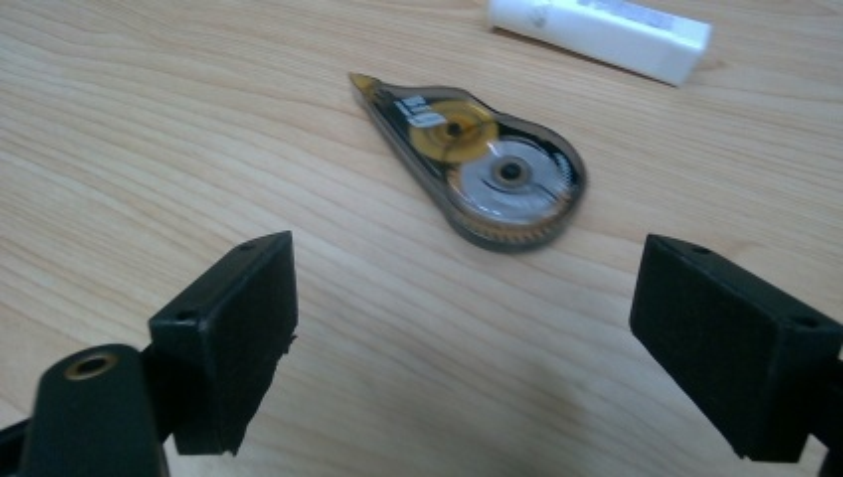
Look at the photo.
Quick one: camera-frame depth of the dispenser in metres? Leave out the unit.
0.144
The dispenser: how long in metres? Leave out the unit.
0.083
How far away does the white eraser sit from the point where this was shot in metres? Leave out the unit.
0.180
